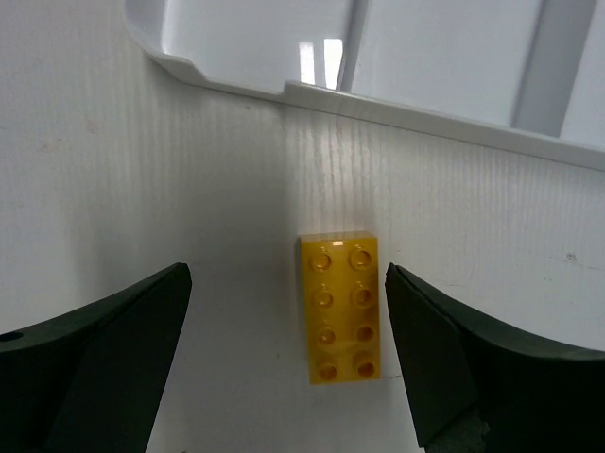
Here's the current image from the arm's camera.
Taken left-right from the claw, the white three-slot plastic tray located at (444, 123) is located 0.060 meters to the right.
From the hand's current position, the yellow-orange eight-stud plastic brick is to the right.
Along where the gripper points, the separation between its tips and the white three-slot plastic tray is 0.039 meters.
